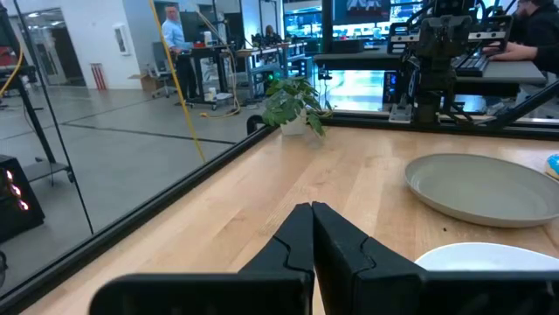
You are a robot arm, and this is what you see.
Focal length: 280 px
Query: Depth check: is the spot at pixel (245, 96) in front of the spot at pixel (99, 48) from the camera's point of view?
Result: yes
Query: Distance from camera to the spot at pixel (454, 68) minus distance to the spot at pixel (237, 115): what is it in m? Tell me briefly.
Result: About -2.75 m.
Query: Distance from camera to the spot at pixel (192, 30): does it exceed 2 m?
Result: yes
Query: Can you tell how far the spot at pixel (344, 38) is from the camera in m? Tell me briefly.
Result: 1.13 m or so.
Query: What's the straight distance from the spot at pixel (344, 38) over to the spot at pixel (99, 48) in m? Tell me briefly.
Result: Straight line: 4.62 m.
